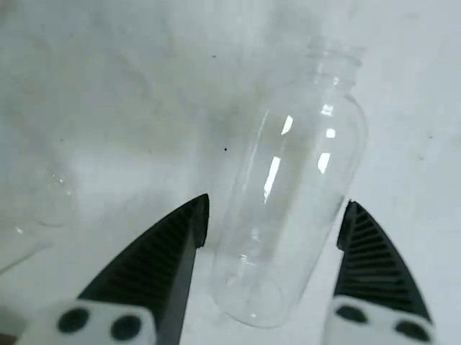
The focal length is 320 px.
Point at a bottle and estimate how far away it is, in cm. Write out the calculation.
Pixel: (306, 146)
Edge pixels: (241, 166), (343, 199)
Span in the image = √((343 − 241)² + (199 − 166)²) = 107 px
Actual span ≈ 5.3 cm
Depth = focal length × actual span ÷ span in the image = 320 × 5.3 ÷ 107 = 15.9 cm
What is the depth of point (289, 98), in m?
0.141
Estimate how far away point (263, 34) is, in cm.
13.1
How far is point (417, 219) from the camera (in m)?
0.166
